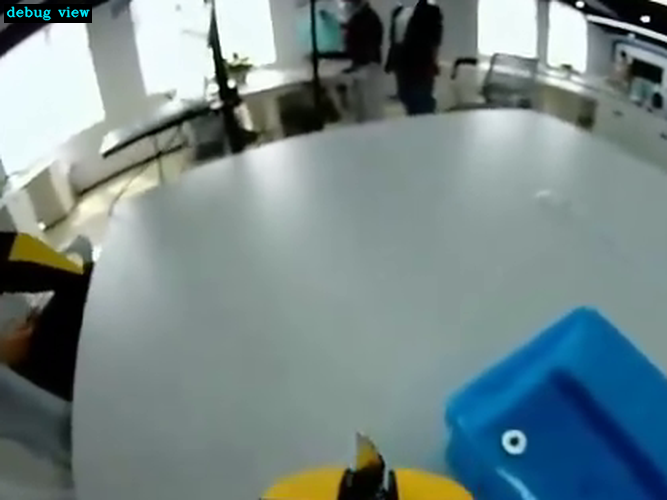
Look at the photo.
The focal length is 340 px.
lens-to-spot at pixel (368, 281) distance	28 centimeters
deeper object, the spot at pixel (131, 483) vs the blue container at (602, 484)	the spot at pixel (131, 483)
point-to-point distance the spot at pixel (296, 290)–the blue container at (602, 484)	27 centimeters
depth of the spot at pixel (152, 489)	15 centimeters
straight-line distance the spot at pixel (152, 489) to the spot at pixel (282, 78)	240 centimeters
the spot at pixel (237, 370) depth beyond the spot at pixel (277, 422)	4 centimeters
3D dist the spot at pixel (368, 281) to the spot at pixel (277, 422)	14 centimeters
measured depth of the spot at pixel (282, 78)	212 centimeters
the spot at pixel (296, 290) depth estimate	28 centimeters
